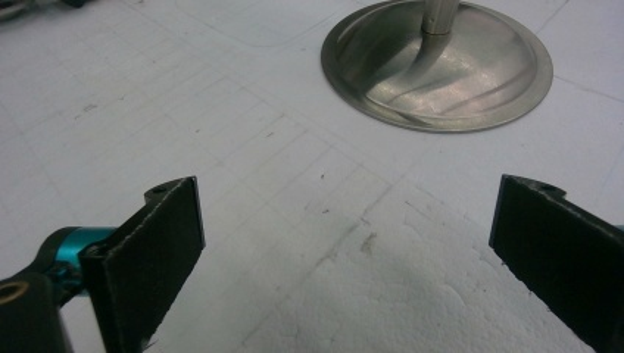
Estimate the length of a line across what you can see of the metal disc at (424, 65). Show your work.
Real span ≈ 14.2 cm
Endpoints: (322, 60), (551, 73)
Apparent span = √((551 − 322)² + (73 − 60)²) = 229 px
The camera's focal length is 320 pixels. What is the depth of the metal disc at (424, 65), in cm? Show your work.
Depth = focal length × real span / apparent span = 320 × 14.2 / 229 = 19.8 cm
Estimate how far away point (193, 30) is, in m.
0.26
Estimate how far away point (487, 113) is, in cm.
17.6
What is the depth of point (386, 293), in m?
0.13
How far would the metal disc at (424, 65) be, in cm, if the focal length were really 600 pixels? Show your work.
Depth = focal length × real span / apparent span = 600 × 14.2 / 229 = 37.2 cm
